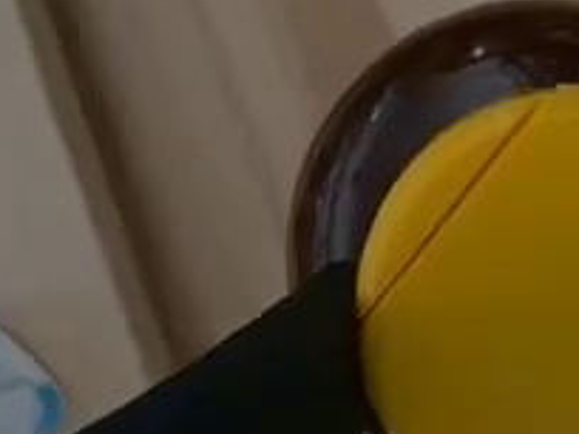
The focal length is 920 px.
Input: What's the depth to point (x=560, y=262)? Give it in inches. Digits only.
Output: 3.5
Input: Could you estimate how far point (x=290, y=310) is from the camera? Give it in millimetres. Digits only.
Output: 94
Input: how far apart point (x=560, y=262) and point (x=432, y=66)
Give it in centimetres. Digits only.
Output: 4.0
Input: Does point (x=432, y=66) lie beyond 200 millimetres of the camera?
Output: No
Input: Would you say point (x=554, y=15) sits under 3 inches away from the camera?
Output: No
